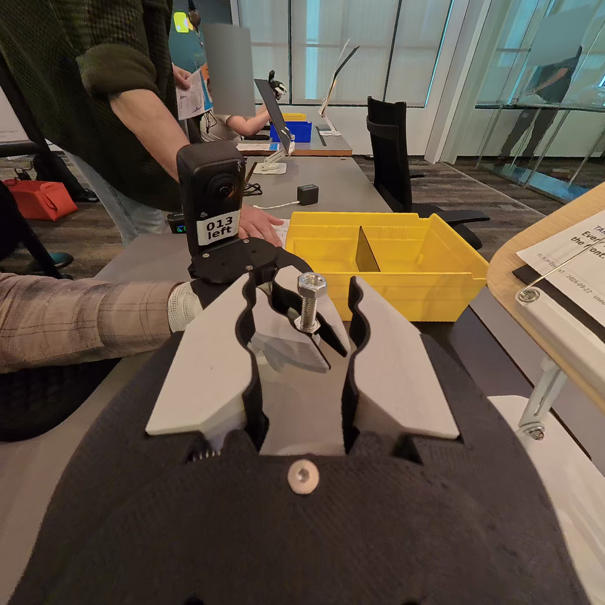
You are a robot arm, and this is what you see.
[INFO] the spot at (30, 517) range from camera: 22 cm
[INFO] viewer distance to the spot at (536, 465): 25 cm
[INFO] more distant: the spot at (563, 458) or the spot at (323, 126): the spot at (323, 126)
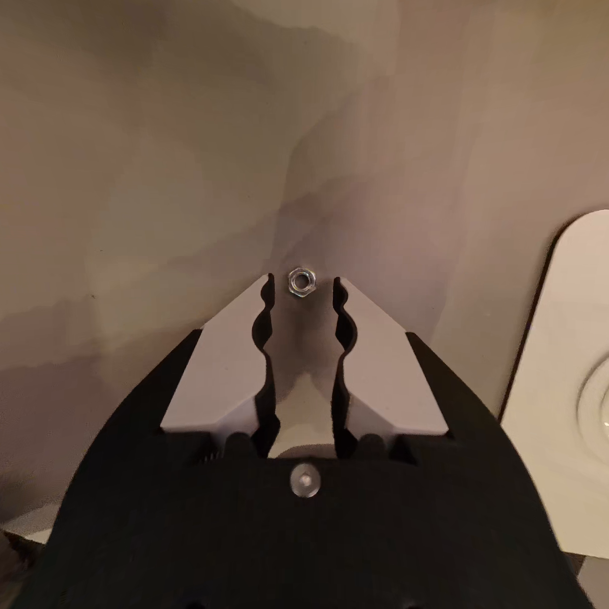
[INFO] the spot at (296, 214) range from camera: 16 cm
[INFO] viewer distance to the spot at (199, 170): 15 cm
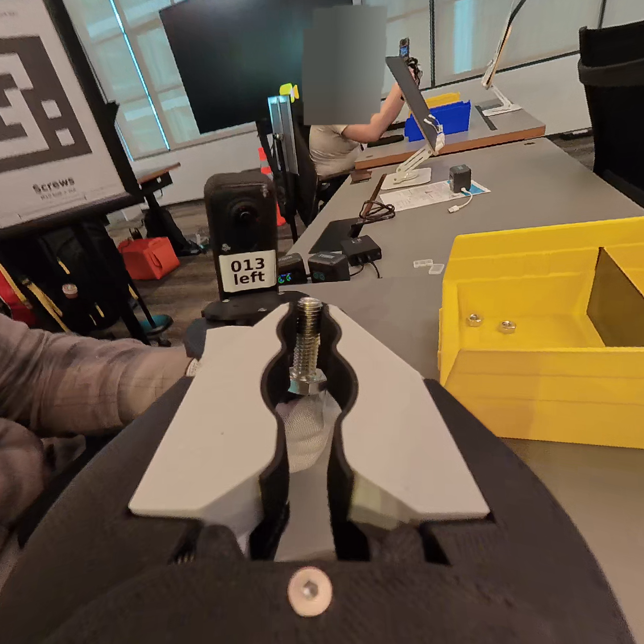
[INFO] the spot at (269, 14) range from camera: 313 cm
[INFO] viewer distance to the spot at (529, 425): 28 cm
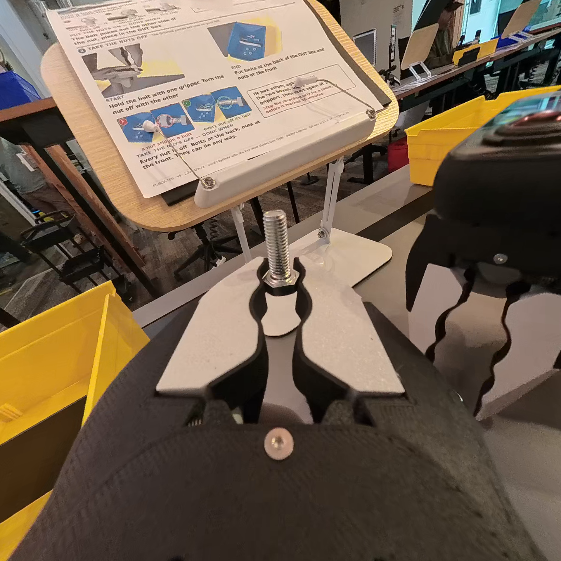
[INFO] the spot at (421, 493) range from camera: 4 cm
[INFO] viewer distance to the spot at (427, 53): 203 cm
